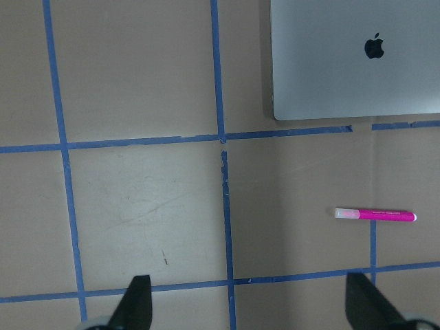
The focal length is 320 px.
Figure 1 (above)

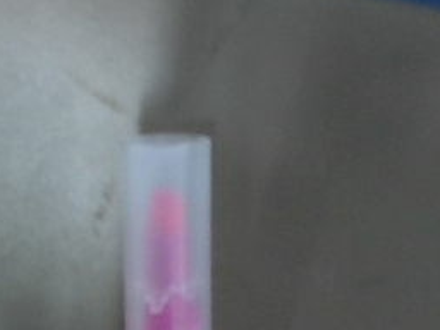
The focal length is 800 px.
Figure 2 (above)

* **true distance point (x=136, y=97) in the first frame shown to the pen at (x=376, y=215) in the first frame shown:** 42.3 cm
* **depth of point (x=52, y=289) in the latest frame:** 15.9 cm
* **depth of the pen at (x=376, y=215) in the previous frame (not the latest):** 51.7 cm
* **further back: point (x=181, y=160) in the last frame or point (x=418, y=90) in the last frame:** Point (x=418, y=90) in the last frame
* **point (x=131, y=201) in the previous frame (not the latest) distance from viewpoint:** 50.1 cm
